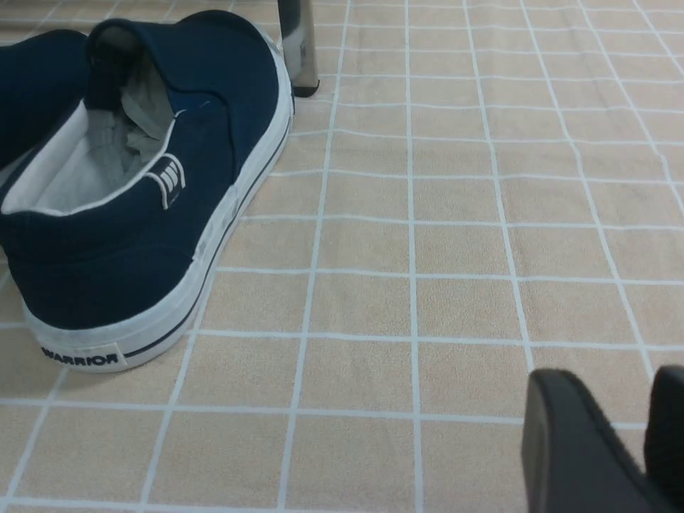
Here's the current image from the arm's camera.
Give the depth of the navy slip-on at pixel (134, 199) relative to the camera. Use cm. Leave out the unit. 24.3
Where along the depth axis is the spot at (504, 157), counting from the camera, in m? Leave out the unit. 0.374
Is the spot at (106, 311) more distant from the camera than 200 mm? Yes.
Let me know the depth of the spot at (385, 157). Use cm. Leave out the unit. 37.6
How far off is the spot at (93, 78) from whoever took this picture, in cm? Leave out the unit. 31.4
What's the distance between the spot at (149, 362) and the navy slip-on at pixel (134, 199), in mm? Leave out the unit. 70
